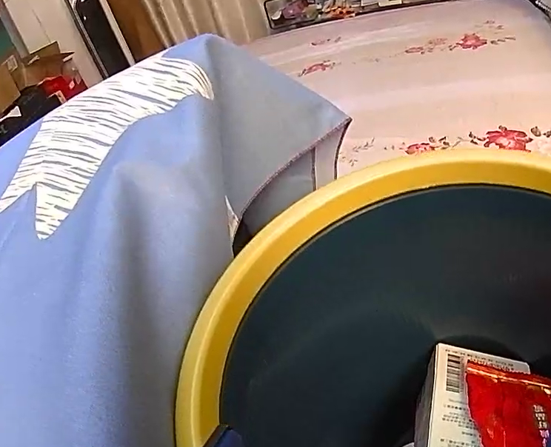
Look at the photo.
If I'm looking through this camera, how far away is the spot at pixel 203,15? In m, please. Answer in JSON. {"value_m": 2.565}
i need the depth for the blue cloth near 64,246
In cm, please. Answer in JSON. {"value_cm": 22.1}
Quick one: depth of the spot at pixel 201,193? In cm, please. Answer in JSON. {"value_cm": 23.6}
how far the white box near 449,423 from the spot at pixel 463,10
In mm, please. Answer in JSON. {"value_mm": 1992}
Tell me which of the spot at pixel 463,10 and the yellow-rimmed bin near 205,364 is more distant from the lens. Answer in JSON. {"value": "spot at pixel 463,10"}
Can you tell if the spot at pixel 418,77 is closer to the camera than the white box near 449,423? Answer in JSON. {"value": false}
